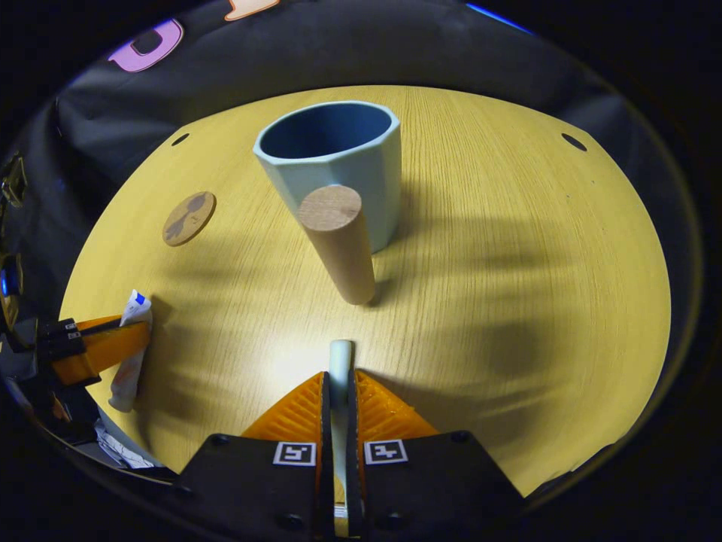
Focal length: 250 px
[request] Judging by depth only, is the wooden peg handle at pixel (341, 245) nearer to the viewer than point (219, 266)?
[reply] Yes
[request] Checking: how far is the light blue cup at pixel (338, 162) from my camera right now? (Unit: cm) Just the number.
[reply] 8.8
[request] Judging from the image, how far is the pale toothbrush at pixel (340, 357) from point (174, 264)? (Unit: cm) Just the number.
[reply] 21.0
[request] Looking at this photo, what's the depth of the coaster at pixel (189, 218)? (Unit: cm) Just the number.
[reply] 22.5
